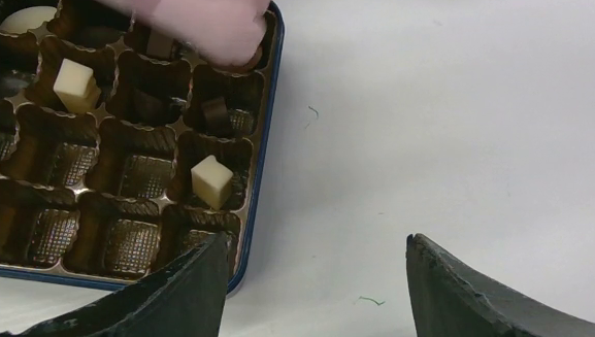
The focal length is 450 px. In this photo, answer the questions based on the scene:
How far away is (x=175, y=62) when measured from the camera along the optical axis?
271mm

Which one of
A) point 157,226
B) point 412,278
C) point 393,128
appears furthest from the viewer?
point 393,128

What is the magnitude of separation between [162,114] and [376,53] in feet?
0.54

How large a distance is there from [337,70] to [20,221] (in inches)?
8.86

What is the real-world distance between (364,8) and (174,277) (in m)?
0.30

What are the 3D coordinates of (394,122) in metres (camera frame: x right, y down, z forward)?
(0.071, -0.033, 0.323)

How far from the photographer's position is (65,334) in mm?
69

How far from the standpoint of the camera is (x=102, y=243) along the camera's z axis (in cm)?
26.7

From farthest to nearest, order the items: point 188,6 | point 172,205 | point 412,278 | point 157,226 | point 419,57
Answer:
point 419,57, point 157,226, point 172,205, point 188,6, point 412,278

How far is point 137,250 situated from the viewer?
0.27 m

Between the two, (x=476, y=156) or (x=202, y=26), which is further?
(x=476, y=156)

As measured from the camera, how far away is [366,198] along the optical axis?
303 millimetres

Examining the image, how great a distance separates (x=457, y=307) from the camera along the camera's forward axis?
0.09m

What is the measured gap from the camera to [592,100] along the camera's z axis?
13.70 inches

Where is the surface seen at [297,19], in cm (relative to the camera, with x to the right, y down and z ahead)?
(0.1, -11.2, 34.0)

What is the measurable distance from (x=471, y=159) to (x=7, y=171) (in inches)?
11.51

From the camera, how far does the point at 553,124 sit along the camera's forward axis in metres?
0.34

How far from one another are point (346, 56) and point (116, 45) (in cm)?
15.9

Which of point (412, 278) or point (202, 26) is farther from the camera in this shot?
point (202, 26)

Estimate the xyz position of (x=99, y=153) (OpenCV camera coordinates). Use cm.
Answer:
(-11.0, -0.8, 25.4)

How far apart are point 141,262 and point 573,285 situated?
0.953 ft

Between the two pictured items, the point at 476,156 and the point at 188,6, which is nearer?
the point at 188,6

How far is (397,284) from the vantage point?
0.941ft
